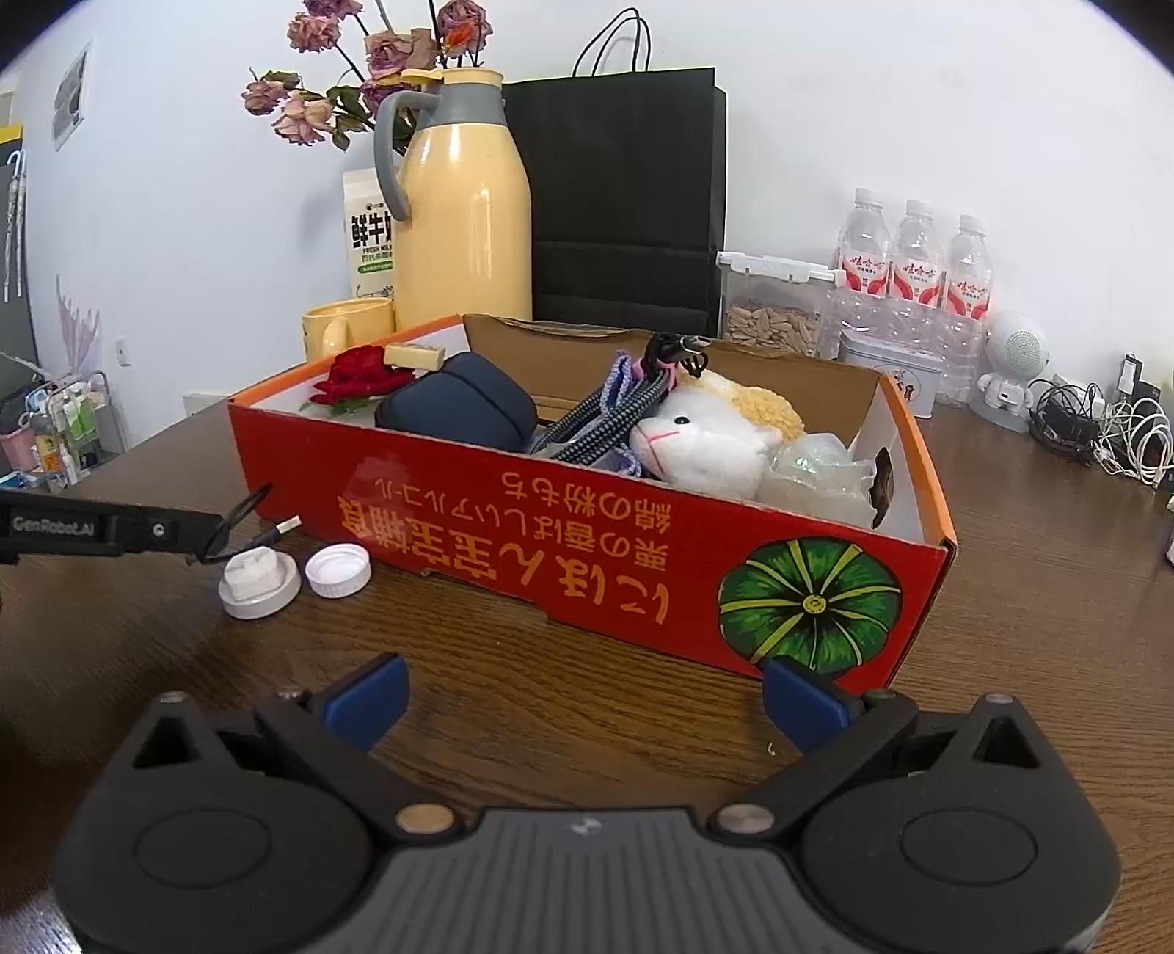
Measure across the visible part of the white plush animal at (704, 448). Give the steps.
True size ≈ 5.8 cm
Edges: (659, 406), (755, 496)
Apparent size = sqrt((755 - 659)^2 + (496 - 406)^2) = 132 px
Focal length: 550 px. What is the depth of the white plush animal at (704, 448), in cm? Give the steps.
Distance = focal length * true size / apparent size = 550 * 5.8 / 132 = 24.2 cm
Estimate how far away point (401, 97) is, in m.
0.337
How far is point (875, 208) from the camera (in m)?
0.463
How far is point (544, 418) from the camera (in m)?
0.398
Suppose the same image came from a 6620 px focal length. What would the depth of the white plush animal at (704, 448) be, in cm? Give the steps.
Distance = focal length * true size / apparent size = 6620 * 5.8 / 132 = 290.9 cm
